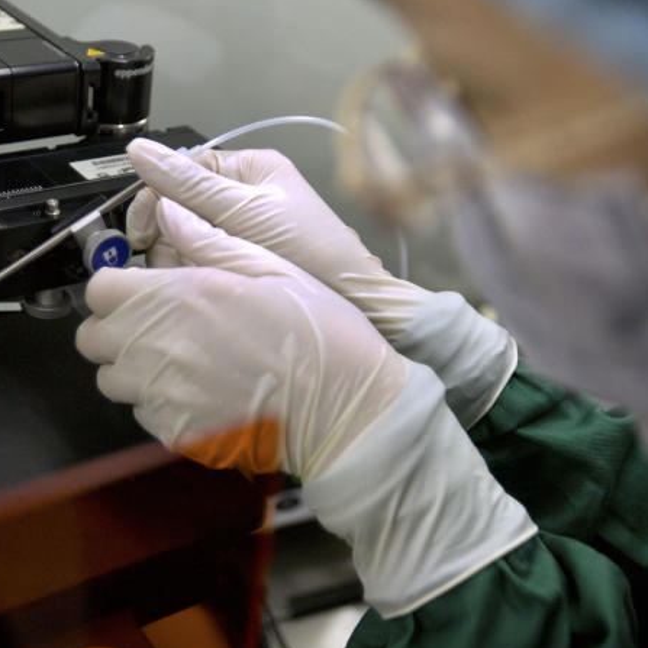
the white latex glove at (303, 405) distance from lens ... 48.9 centimetres.
